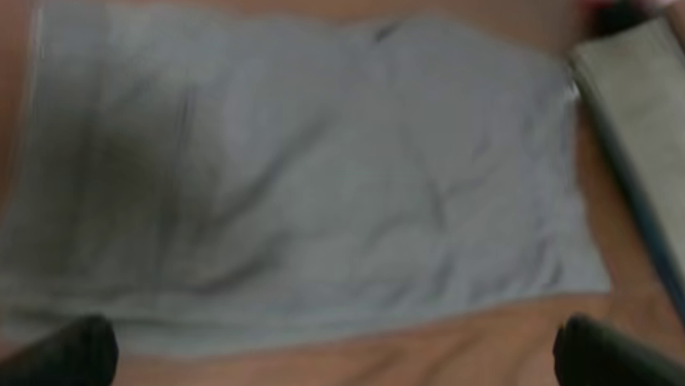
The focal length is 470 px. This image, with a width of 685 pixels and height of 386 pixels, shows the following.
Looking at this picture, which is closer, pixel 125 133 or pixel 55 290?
pixel 55 290

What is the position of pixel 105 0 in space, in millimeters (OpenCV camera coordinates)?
(-185, -150, 351)

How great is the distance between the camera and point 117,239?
0.971ft

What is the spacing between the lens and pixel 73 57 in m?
0.324

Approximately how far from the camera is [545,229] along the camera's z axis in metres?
0.489

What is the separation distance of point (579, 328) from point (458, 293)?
1.069ft

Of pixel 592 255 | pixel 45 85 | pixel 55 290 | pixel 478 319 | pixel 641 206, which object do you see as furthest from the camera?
pixel 641 206

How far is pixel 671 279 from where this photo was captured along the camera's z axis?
549mm

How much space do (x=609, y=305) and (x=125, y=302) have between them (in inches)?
18.33

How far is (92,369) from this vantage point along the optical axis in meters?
0.089

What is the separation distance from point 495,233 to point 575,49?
32.1 cm

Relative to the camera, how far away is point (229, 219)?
1.100ft

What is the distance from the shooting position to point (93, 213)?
29.5 centimetres

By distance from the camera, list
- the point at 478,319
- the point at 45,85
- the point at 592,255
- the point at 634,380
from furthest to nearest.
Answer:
the point at 592,255 > the point at 478,319 > the point at 45,85 > the point at 634,380

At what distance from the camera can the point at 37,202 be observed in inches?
11.13

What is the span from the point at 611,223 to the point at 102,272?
20.91 inches

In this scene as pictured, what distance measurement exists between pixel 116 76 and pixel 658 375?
0.357 meters

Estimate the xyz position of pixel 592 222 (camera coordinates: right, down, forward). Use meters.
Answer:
(0.285, 0.033, 0.531)

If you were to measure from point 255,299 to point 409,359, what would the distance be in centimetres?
12.9

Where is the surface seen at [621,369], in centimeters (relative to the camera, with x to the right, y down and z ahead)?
(4.5, 2.8, 7.6)

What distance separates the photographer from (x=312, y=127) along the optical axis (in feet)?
1.306

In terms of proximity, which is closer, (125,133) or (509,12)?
(125,133)

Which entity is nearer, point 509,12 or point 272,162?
point 272,162
